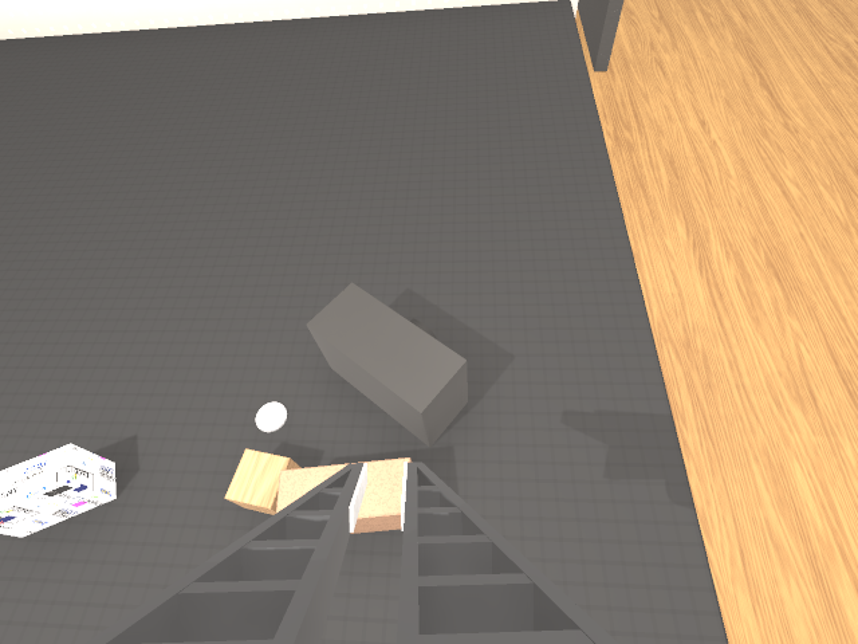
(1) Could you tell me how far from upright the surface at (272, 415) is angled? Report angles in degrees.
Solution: 90 deg.
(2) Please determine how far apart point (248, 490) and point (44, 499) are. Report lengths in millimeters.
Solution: 124 millimetres.
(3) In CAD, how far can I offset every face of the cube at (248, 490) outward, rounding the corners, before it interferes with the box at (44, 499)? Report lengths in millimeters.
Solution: 91 millimetres.
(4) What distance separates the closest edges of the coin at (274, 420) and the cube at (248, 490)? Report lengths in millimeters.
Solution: 21 millimetres.
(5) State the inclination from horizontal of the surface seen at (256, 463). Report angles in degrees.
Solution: 0 deg.
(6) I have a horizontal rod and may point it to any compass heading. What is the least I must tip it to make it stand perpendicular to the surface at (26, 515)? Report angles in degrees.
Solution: 0 deg.
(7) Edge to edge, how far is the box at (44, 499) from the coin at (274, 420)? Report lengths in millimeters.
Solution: 99 millimetres.
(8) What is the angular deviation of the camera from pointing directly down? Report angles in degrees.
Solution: 33 deg.
